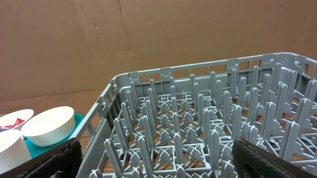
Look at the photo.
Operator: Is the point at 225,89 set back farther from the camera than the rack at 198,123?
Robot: yes
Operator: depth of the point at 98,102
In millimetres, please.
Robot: 348 millimetres
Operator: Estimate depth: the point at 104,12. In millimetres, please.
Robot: 539 millimetres
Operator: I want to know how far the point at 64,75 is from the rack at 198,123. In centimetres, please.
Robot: 57.3 centimetres
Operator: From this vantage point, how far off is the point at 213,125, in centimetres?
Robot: 34.9 centimetres
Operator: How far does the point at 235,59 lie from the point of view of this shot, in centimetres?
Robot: 44.4 centimetres
